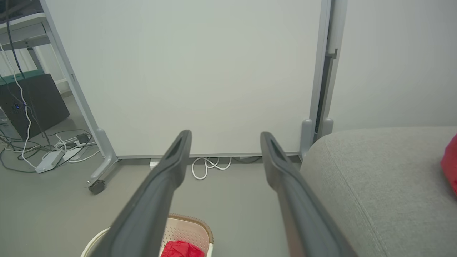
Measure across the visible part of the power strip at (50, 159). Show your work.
Actual size ≈ 17.4 cm
Edges: (41, 172), (58, 150)
Apparent size = √((58 − 41)² + (172 − 150)²) = 28 px
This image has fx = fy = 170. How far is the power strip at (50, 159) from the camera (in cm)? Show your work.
Distance from the camera = focal length × actual size ÷ apparent size = 170 × 17.4 ÷ 28 = 105.6 cm
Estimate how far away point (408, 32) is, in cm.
52.6
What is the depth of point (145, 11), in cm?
58.3
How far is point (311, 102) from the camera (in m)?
0.677
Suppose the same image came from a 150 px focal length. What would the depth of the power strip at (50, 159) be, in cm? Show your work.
Distance from the camera = focal length × actual size ÷ apparent size = 150 × 17.4 ÷ 28 = 93.2 cm
